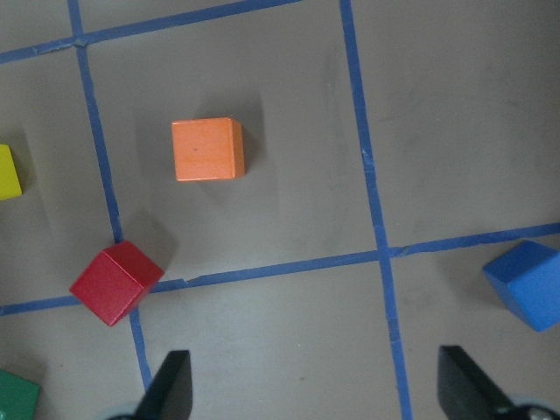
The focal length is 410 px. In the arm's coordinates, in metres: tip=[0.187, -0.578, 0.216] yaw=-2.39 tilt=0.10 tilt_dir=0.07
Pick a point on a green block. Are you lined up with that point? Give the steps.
Green block: pixel (18, 393)
Going straight down, the gripper lands at: (313, 260)
Gap right in the image ≈ -0.289 m
Gap up in the image ≈ -0.128 m
Image right, in the arm's axes = (cos(yaw), sin(yaw)) = (cos(-2.39), sin(-2.39)) = (-0.731, -0.683)
Image up, in the arm's axes = (-sin(yaw), cos(yaw)) = (0.683, -0.731)
Move = gap right × image right + gap up × image up = -0.289 × (-0.731, -0.683) + (-0.128) × (0.683, -0.731) = (0.124, 0.291) m
Goal = tip + move = (0.187, -0.578) + (0.124, 0.291) = (0.311, -0.287) m
Length of the move = √(0.124² + 0.291²) = 0.316 m
Lined up (within 0.02 m)? 0.316 ≥ 0.02, so no
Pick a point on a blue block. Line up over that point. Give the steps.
Blue block: pixel (523, 276)
Going straight down, the gripper lands at: (313, 260)
Gap right in the image ≈ 0.164 m
Gap up in the image ≈ -0.004 m
Image right, in the arm's axes = (cos(yaw), sin(yaw)) = (cos(-2.39), sin(-2.39)) = (-0.731, -0.683)
Image up, in the arm's axes = (-sin(yaw), cos(yaw)) = (0.683, -0.731)
Move = gap right × image right + gap up × image up = 0.164 × (-0.731, -0.683) + (-0.004) × (0.683, -0.731) = (-0.123, -0.109) m
Goal = tip + move = (0.187, -0.578) + (-0.123, -0.109) = (0.064, -0.687) m
Length of the move = √((-0.123)² + (-0.109)²) = 0.164 m
Lined up before the move (within 0.02 m)? 0.164 ≥ 0.02, so no
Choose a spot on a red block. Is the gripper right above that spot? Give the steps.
Red block: pixel (121, 275)
Going straight down, the gripper lands at: (313, 260)
Gap right in the image ≈ -0.161 m
Gap up in the image ≈ -0.003 m
Image right, in the arm's axes = (cos(yaw), sin(yaw)) = (cos(-2.39), sin(-2.39)) = (-0.731, -0.683)
Image up, in the arm's axes = (-sin(yaw), cos(yaw)) = (0.683, -0.731)
Move = gap right × image right + gap up × image up = -0.161 × (-0.731, -0.683) + (-0.003) × (0.683, -0.731) = (0.116, 0.112) m
Goal = tip + move = (0.187, -0.578) + (0.116, 0.112) = (0.303, -0.466) m
Length of the move = √(0.116² + 0.112²) = 0.161 m
Lined up (within 0.02 m)? 0.161 ≥ 0.02, so no
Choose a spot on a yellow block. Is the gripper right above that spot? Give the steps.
Yellow block: pixel (10, 188)
Going straight down, the gripper lands at: (313, 260)
Gap right in the image ≈ -0.280 m
Gap up in the image ≈ 0.073 m
Image right, in the arm's axes = (cos(yaw), sin(yaw)) = (cos(-2.39), sin(-2.39)) = (-0.731, -0.683)
Image up, in the arm's axes = (-sin(yaw), cos(yaw)) = (0.683, -0.731)
Move = gap right × image right + gap up × image up = -0.280 × (-0.731, -0.683) + 0.073 × (0.683, -0.731) = (0.255, 0.138) m
Goal = tip + move = (0.187, -0.578) + (0.255, 0.138) = (0.442, -0.440) m
Length of the move = √(0.255² + 0.138²) = 0.290 m
Lined up (within 0.02 m)? 0.290 ≥ 0.02, so no
